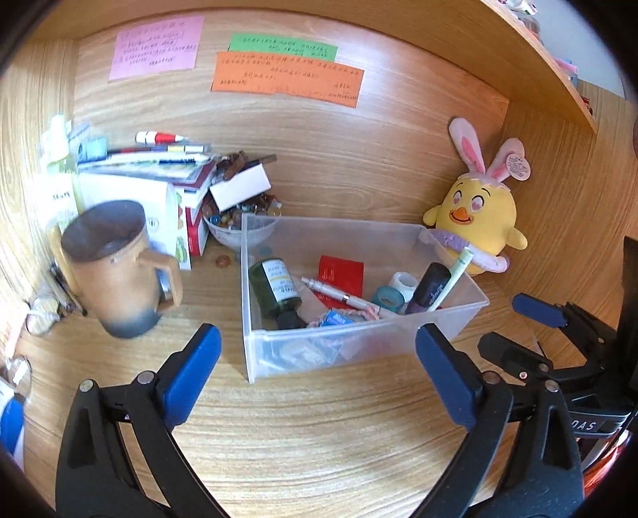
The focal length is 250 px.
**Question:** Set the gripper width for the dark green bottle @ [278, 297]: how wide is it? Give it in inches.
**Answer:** 1.5 in.

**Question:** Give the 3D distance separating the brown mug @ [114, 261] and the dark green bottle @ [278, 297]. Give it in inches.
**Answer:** 5.9 in.

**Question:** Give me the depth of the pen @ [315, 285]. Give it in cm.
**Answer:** 27.1 cm.

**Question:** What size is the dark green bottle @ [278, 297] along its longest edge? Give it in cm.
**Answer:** 5.5 cm.

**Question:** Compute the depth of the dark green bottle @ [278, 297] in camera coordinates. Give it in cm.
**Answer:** 22.2 cm.

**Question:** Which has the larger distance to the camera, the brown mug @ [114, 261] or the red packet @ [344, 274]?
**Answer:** The red packet.

